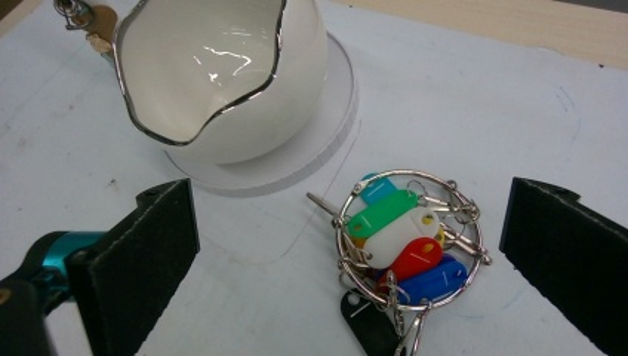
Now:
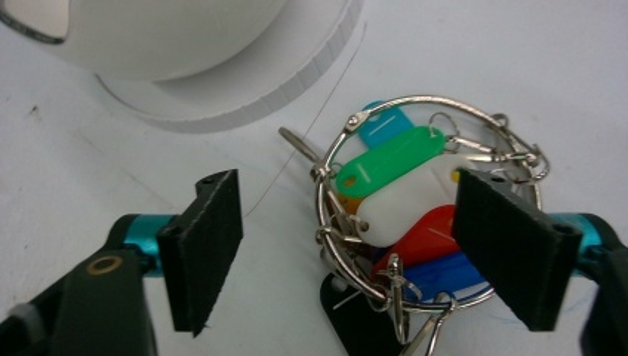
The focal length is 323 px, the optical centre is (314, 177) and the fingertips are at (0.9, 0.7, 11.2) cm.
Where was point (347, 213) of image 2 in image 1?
[357, 247]
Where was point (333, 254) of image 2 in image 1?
[350, 274]
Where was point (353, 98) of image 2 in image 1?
[354, 171]
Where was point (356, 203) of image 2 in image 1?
[362, 241]
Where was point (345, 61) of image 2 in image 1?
[348, 147]
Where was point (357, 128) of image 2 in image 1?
[360, 192]
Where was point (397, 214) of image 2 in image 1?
[390, 246]
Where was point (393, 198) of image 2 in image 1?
[386, 236]
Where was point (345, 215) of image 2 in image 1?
[356, 250]
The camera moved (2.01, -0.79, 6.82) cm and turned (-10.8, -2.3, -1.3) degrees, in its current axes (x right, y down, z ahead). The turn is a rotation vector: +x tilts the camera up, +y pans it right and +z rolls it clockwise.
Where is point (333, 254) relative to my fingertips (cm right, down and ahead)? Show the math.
Same point in image 1: (350, 274)
Lens distortion: small
With the camera's turn undone = (350, 274) rotated by (10.8, 2.3, 1.3) degrees = (360, 212)
Disparity in y = 212 - 254 = -42 px
Pixels from centre = 212 - 177 = 35 px
Depth = (focal length * move down - pixels from centre * move ahead) / disparity = (323 * (-0.79) - 35 * 6.82) / (-42) = (-255.17 - 238.7) / (-42) = -493.87 / (-42) = 11.8 cm
Right of the camera = (x - centre x) * depth / focal length = (333 - 314) * 11.8 / 323 = 0.7 cm
Down from the camera = (y - centre y) * depth / focal length = (254 - 177) * 11.8 / 323 = 2.8 cm
Offset = (right, down, depth) - fingertips = (0.7, 2.8, 11.8) - (0.9, 0.7, 11.2) = (-0.2, 2.1, 0.6) cm
Between the fingers? no
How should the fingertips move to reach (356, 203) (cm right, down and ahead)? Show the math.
Same point in image 1: (362, 241)
Lens distortion: small
With the camera's turn undone = (362, 241) rotated by (10.8, 2.3, 1.3) degrees = (374, 181)
Disparity in y = 181 - 203 = -22 px
Pixels from centre = 181 - 177 = 4 px
Depth = (focal length * move down - pixels from centre * move ahead) / disparity = (323 * (-0.79) - 4 * 6.82) / (-22) = (-255.17 - 27.28) / (-22) = -282.45 / (-22) = 12.8 cm
Right of the camera = (x - centre x) * depth / focal length = (356 - 314) * 12.8 / 323 = 1.7 cm
Down from the camera = (y - centre y) * depth / focal length = (203 - 177) * 12.8 / 323 = 1.0 cm
Offset = (right, down, depth) - fingertips = (1.7, 1.0, 12.8) - (0.9, 0.7, 11.2) = (0.8, 0.3, 1.6) cm
Between the fingers? maybe
